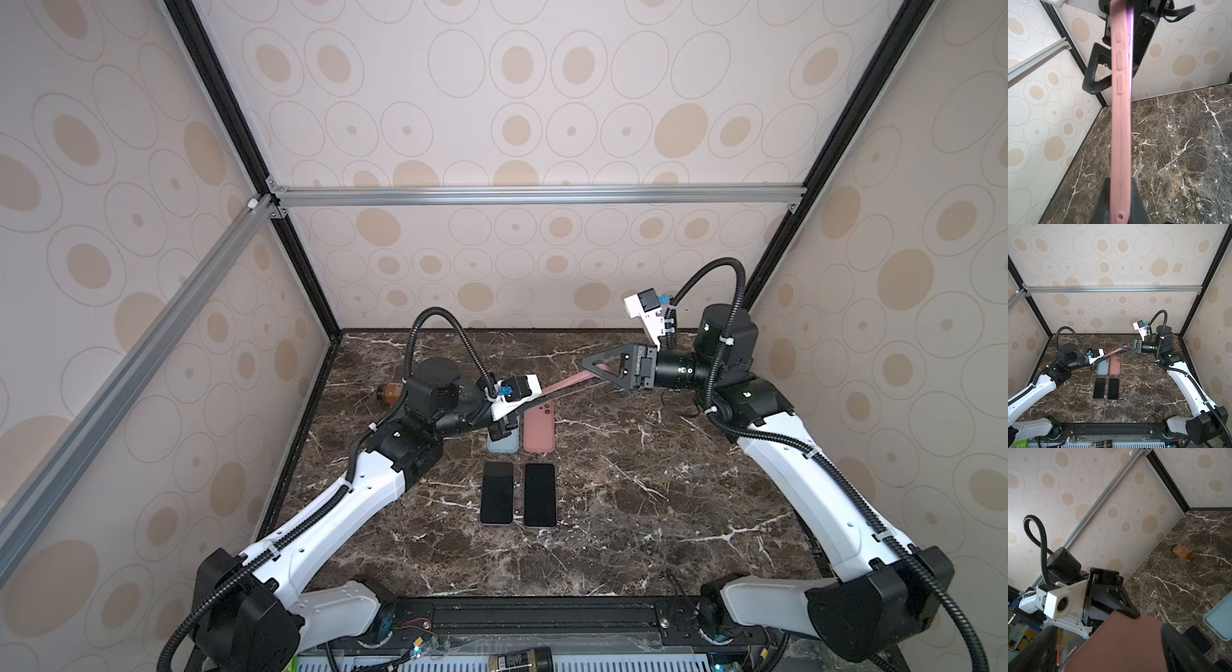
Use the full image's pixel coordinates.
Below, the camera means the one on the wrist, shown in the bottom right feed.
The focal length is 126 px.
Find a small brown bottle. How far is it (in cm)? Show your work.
Pixel: (1182, 552)
Edge pixels: (1172, 546), (1193, 559)
Size in pixels = √((1193 - 1172)² + (559 - 546)²) = 25 px
Real size ≈ 10.5 cm
Depth = focal length · real size / size in pixels = 126 · 10.5 / 25 = 52.9 cm
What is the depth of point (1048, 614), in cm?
16.6
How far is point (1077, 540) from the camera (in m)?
0.735
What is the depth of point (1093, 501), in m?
0.689
